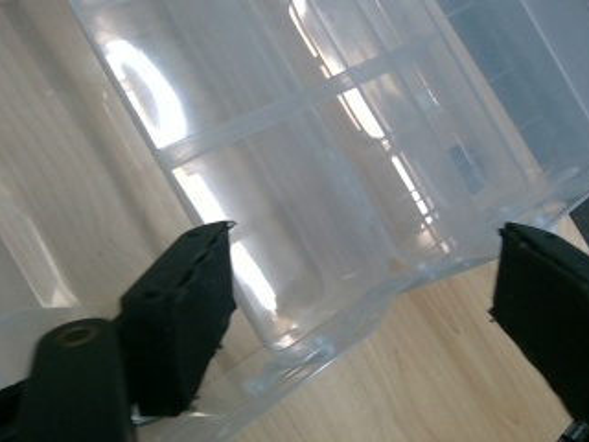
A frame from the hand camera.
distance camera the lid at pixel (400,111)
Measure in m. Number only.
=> 0.361
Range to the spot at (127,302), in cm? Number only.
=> 6.8
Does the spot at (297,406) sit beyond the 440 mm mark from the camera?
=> no
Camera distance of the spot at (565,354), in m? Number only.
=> 0.070
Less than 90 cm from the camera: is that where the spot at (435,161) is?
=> yes
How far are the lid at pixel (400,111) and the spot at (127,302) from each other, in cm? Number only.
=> 33.9
